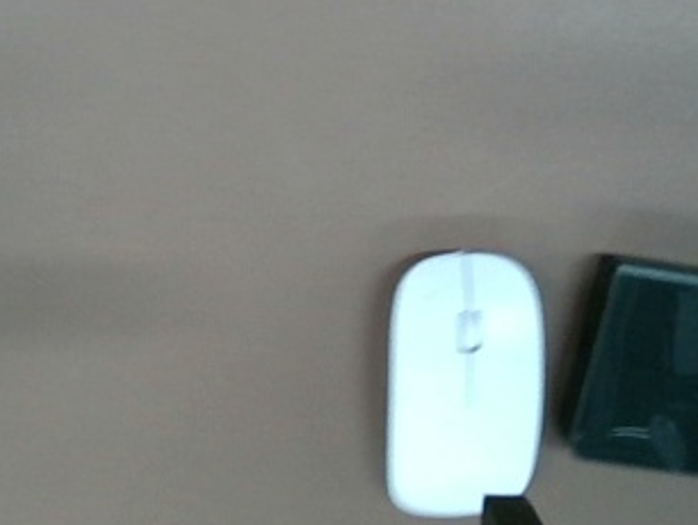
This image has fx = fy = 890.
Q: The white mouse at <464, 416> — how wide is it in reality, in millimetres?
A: 57 mm
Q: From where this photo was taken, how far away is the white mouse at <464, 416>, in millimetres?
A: 334 mm
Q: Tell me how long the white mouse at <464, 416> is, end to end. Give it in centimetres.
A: 10.7 cm
